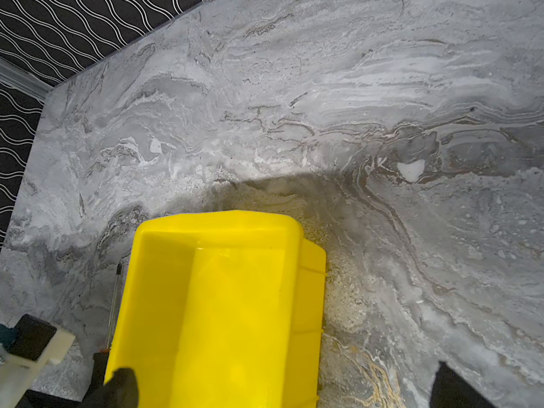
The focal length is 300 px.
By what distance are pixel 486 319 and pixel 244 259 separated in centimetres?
20.6

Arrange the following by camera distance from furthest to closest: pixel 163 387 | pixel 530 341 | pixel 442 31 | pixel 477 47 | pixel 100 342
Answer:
pixel 100 342, pixel 163 387, pixel 442 31, pixel 477 47, pixel 530 341

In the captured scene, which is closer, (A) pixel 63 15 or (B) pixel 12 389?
(B) pixel 12 389

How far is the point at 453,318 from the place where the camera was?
0.196 m

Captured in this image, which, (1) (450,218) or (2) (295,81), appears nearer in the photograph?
(1) (450,218)

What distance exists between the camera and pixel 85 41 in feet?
2.152

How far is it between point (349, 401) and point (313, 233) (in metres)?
0.129

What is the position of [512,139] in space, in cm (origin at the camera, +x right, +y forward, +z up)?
(17.3, 20.7, 4.3)

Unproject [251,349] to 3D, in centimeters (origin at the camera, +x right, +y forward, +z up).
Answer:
(-1.9, 27.1, -12.7)

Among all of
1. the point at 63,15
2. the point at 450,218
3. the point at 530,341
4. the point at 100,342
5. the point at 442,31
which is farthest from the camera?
the point at 63,15

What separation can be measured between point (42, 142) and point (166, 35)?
0.403 meters

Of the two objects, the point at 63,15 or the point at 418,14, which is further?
the point at 63,15

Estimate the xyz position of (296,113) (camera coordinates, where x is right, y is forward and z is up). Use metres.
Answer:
(0.027, 0.322, 0.090)

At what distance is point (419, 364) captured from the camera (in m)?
0.199

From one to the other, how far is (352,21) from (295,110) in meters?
0.104

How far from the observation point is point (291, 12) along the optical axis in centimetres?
37.1

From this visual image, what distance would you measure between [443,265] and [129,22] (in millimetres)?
665

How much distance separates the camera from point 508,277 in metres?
0.186

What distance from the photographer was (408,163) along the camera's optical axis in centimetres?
24.2

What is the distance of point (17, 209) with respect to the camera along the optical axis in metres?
0.666

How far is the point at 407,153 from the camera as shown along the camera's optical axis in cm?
24.6

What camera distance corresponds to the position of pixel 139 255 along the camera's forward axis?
283 millimetres

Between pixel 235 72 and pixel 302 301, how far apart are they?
0.305 metres
